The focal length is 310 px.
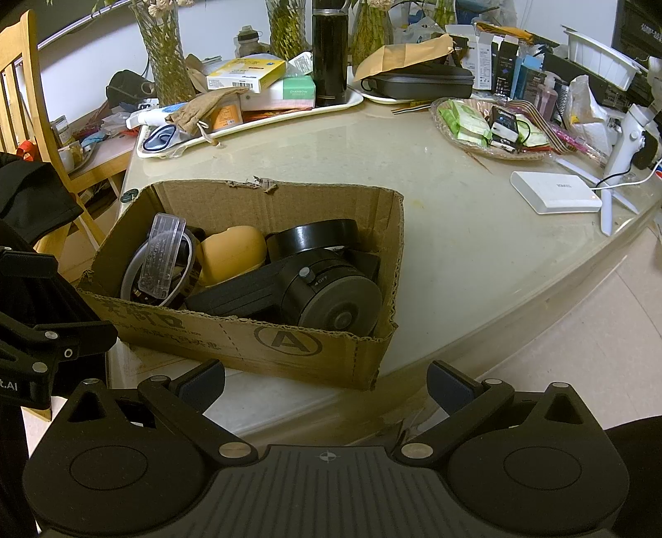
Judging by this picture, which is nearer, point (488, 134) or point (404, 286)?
point (404, 286)

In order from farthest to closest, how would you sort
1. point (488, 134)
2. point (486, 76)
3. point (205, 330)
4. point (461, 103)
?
point (486, 76) → point (461, 103) → point (488, 134) → point (205, 330)

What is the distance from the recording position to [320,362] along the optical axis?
179mm

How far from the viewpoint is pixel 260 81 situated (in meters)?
0.416

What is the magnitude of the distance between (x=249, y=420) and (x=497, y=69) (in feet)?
2.823

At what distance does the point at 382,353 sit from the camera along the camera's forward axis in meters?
0.157

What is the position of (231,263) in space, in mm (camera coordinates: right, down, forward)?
(-74, -18, 231)

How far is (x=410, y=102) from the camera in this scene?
20.67 inches

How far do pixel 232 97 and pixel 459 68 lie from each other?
1.498 ft

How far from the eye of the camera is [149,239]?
0.745ft

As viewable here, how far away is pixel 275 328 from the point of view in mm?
153

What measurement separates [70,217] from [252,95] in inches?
17.01

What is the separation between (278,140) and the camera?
440mm

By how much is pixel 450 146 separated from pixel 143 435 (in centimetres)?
51.5

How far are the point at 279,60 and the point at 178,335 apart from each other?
51.9cm

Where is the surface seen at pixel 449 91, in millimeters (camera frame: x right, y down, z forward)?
(240, -385, 487)

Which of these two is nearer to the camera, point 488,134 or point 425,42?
point 488,134

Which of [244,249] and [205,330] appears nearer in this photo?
[205,330]

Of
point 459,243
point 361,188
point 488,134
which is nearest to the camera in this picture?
point 361,188

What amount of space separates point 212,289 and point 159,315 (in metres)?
0.039

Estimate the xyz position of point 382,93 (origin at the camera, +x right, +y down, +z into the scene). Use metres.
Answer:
(0.105, -0.376, 0.510)

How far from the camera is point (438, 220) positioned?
32.3 centimetres

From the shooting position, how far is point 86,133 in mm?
718
